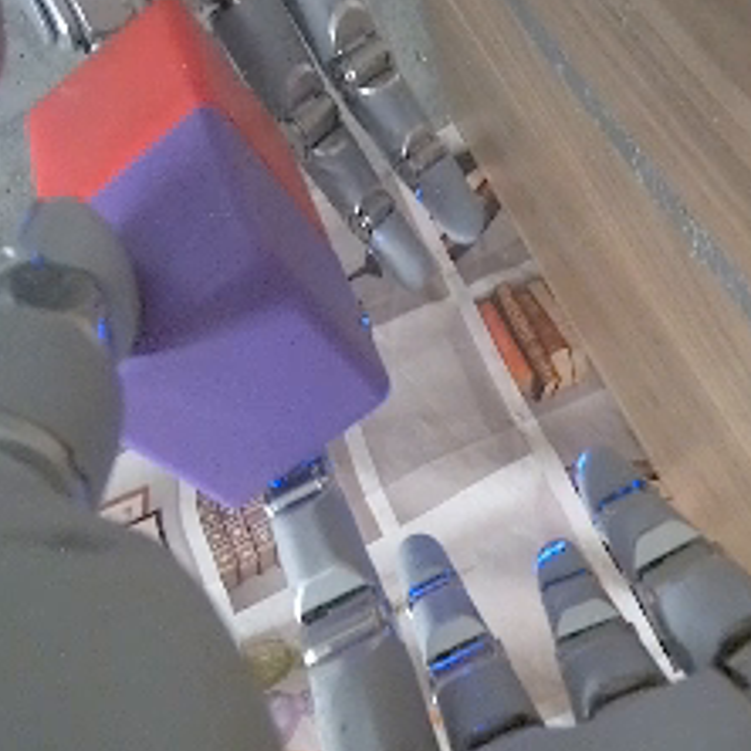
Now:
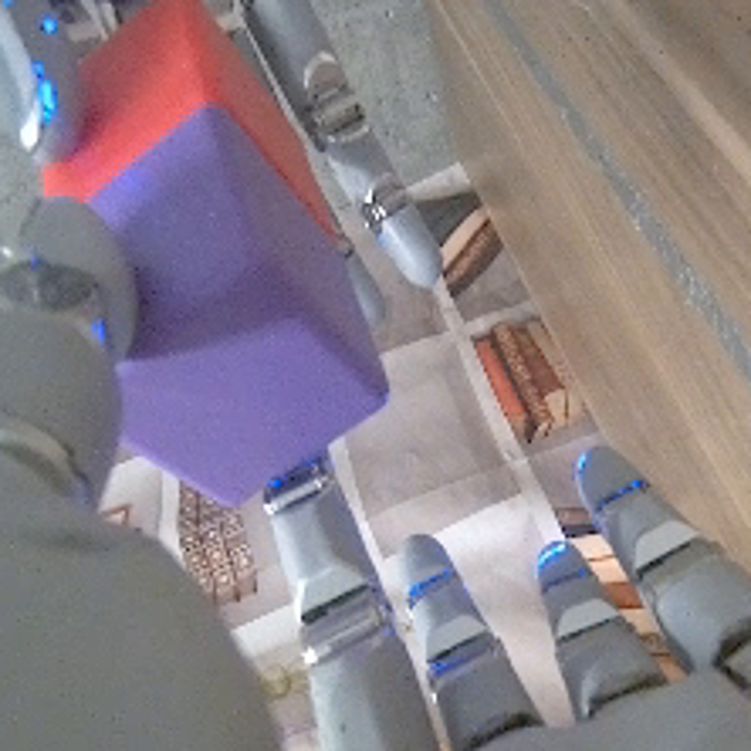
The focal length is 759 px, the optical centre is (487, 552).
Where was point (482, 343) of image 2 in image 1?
[485, 305]
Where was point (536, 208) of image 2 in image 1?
[533, 165]
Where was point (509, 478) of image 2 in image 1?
[519, 439]
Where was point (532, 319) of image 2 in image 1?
[534, 279]
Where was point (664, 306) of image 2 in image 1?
[668, 258]
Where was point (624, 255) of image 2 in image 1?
[625, 210]
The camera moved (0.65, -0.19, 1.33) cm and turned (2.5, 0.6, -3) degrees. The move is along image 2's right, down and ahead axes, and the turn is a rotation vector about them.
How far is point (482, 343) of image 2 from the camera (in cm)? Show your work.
In image 1: (485, 305)
Lens distortion: small, but non-square pixels can throw off triangulation
Depth by eye ≈ 75.2 cm
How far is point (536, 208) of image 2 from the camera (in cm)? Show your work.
In image 1: (533, 165)
Lens distortion: small, but non-square pixels can throw off triangulation
Depth by eye ≈ 59.5 cm
